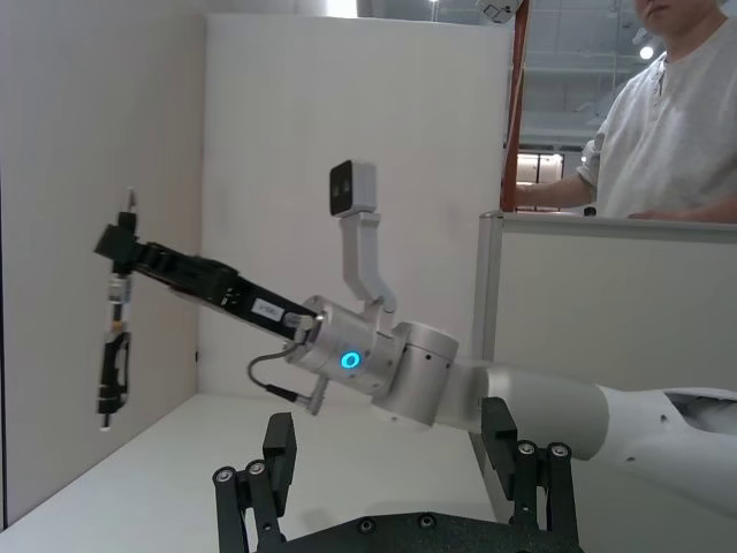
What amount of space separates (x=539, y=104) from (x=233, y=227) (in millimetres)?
4063

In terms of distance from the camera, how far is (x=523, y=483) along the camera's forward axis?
0.154 m

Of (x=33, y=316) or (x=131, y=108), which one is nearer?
(x=33, y=316)

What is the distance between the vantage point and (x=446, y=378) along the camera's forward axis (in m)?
0.385

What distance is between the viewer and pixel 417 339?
14.90 inches

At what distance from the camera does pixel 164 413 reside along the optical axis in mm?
737

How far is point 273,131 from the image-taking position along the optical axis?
0.766 m

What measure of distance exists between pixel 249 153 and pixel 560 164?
4.157 m

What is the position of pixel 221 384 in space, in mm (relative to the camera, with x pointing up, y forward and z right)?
(-210, 831, -273)

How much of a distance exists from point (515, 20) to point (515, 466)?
111.1cm

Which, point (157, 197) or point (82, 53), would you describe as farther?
point (157, 197)

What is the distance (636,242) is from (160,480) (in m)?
0.722

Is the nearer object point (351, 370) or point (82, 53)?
point (351, 370)

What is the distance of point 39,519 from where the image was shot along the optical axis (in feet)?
1.542

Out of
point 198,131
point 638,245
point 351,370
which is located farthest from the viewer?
point 198,131

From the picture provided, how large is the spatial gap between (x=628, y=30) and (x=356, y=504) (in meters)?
4.309

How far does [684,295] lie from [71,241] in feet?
2.698

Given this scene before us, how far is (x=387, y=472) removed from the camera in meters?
0.602

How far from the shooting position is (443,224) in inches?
30.51

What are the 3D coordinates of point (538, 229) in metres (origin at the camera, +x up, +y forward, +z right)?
(0.058, 0.661, 0.245)

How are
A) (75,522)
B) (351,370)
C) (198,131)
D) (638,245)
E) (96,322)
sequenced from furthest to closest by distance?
(198,131), (638,245), (96,322), (75,522), (351,370)

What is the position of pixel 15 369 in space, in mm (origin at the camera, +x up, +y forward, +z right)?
(-100, 452, -357)

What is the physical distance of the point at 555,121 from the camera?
4.159 m
